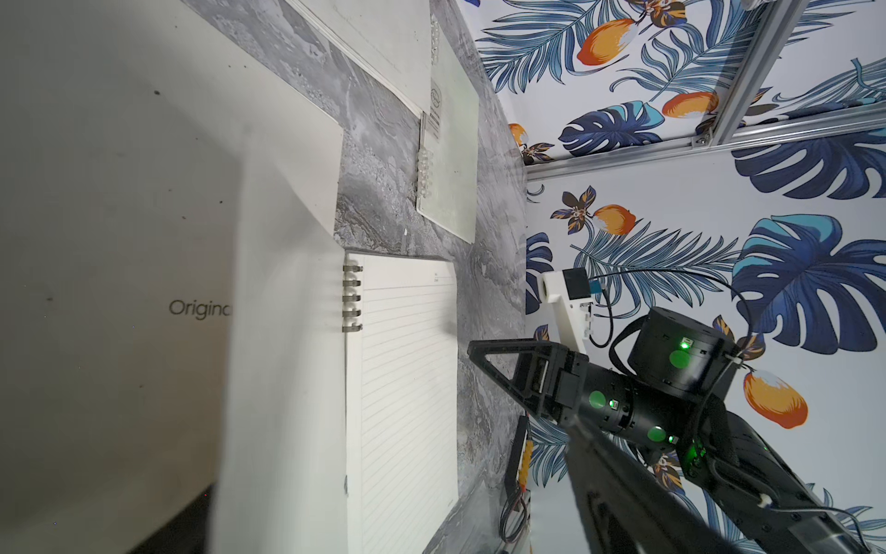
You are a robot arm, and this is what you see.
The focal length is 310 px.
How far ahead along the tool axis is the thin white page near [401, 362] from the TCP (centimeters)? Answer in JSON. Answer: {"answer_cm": 14.7}
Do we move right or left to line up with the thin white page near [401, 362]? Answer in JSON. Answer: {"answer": "left"}
